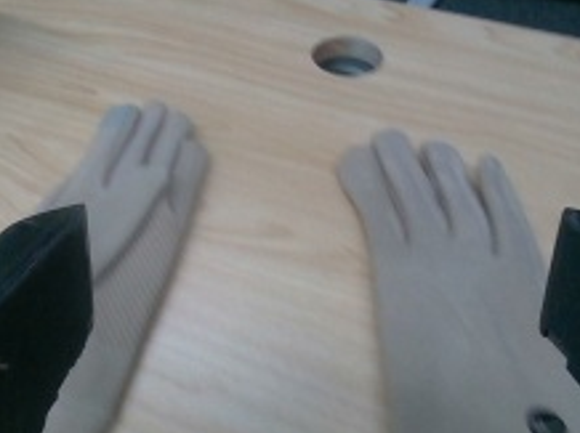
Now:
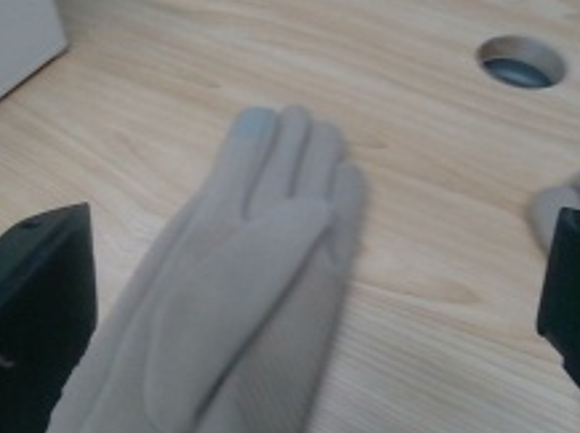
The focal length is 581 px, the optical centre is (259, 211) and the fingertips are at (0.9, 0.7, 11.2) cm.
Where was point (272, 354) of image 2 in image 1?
[122, 281]
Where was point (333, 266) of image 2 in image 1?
[175, 216]
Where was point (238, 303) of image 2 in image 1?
[95, 247]
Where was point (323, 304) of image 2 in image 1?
[165, 243]
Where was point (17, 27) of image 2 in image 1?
out of view
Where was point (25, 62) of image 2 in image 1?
out of view
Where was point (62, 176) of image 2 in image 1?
out of view
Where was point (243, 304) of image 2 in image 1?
[99, 247]
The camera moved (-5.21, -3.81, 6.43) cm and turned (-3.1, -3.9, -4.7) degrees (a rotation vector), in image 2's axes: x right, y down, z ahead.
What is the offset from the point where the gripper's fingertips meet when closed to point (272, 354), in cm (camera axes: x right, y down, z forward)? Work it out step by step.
Same point in image 1: (122, 281)
Lens distortion: small
With the camera's turn undone = (122, 281) rotated by (3.1, 3.9, 4.7) degrees = (160, 239)
Parallax in y = 239 - 354 = -115 px
Pixels from centre = 239 - 211 = 28 px
Depth = (focal length · move down - pixels from centre · move ahead) / parallax = (581 · (-3.81) - 28 · 6.43) / (-115) = (-2213.61 - 180.04) / (-115) = -2393.65 / (-115) = 20.8 cm
Right of the camera = (x - centre x) · depth / focal length = (272 - 259) · 20.8 / 581 = 0.5 cm
Down from the camera = (y - centre y) · depth / focal length = (354 - 211) · 20.8 / 581 = 5.1 cm
Offset = (right, down, depth) - fingertips = (0.5, 5.1, 20.8) - (0.9, 0.7, 11.2) = (-0.4, 4.4, 9.6) cm
Would the fingertips close on that exact spot? no
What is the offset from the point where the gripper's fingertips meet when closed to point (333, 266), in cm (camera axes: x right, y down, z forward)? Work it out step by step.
Same point in image 1: (175, 216)
Lens distortion: small
With the camera's turn undone = (175, 216) rotated by (3.1, 3.9, 4.7) degrees = (216, 179)
Parallax in x = 216 - 333 = -117 px
Pixels from centre = 216 - 259 = -43 px
Depth = (focal length · move right - pixels from centre · move ahead) / parallax = (581 · (-5.21) - (-43) · 6.43) / (-117) = (-3027.01 - (-276.49)) / (-117) = -2750.52 / (-117) = 23.5 cm
Right of the camera = (x - centre x) · depth / focal length = (333 - 259) · 23.5 / 581 = 3.0 cm
Down from the camera = (y - centre y) · depth / focal length = (266 - 211) · 23.5 / 581 = 2.2 cm
Offset = (right, down, depth) - fingertips = (3.0, 2.2, 23.5) - (0.9, 0.7, 11.2) = (2.1, 1.5, 12.3) cm
Would the fingertips close on that exact spot? no
